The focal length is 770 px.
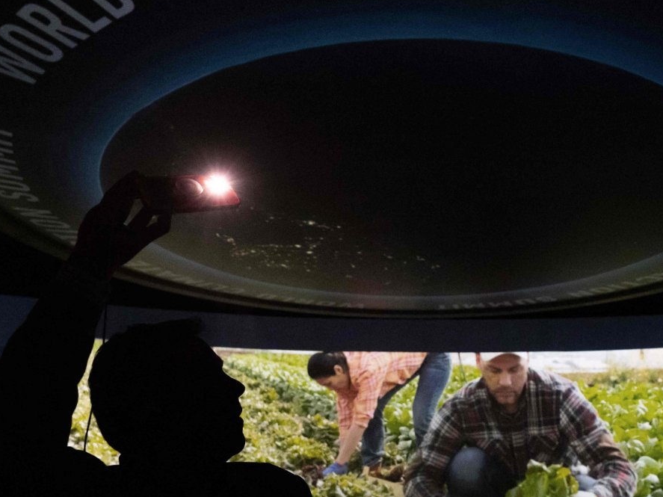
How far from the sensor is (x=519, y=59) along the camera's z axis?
7.50m

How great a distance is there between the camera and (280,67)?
25.5 ft

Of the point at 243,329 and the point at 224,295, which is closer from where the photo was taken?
the point at 224,295

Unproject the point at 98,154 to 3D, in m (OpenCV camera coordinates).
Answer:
(-2.84, -1.16, 9.81)

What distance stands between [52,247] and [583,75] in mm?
9439

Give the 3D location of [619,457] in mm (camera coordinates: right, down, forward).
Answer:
(6835, 4994, 17668)

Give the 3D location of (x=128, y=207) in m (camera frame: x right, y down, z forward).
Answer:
(-0.38, -0.08, 1.49)

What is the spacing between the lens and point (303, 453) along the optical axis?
18.6 metres

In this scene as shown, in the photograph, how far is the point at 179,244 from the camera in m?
12.7

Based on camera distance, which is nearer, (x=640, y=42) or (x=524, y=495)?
(x=640, y=42)

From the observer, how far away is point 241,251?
41.8 ft

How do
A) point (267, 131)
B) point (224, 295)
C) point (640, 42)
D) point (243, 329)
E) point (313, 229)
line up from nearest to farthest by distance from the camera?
point (640, 42), point (267, 131), point (313, 229), point (224, 295), point (243, 329)

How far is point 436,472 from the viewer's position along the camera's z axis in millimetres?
18391

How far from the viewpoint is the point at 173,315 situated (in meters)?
19.1

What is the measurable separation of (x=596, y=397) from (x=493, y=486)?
3313mm

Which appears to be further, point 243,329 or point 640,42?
point 243,329

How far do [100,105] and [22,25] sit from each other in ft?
5.08

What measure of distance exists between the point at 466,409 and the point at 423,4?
13.6 meters

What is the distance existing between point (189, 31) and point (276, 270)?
22.8 ft

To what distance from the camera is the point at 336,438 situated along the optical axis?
1869 cm

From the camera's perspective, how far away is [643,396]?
18037 millimetres

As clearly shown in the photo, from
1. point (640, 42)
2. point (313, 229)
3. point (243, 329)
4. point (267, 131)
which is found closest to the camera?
point (640, 42)

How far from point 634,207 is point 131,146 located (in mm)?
6655
